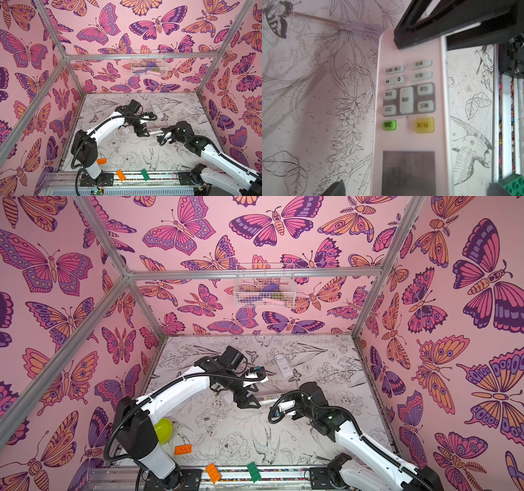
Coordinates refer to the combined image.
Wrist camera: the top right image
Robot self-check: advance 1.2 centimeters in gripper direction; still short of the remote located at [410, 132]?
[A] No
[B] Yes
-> B
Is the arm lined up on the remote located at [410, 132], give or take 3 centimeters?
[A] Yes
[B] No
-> A
